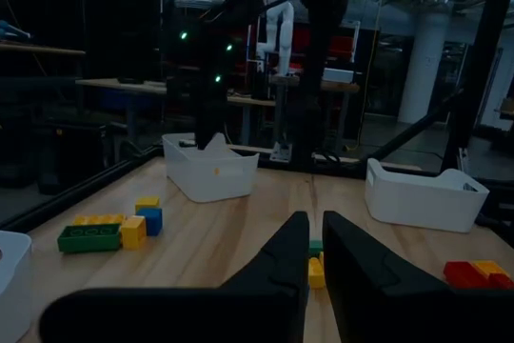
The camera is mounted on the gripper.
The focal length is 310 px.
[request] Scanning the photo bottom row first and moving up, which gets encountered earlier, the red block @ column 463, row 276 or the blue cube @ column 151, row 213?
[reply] the red block
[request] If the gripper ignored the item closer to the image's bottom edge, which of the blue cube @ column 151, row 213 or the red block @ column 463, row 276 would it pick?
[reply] the blue cube
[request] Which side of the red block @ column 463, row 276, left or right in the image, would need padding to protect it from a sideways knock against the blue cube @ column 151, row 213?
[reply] left
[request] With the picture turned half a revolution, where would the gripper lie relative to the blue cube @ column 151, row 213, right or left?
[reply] left
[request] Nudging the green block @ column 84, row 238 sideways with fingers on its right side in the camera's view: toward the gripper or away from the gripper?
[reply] away from the gripper
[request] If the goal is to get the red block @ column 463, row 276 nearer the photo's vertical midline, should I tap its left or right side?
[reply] right
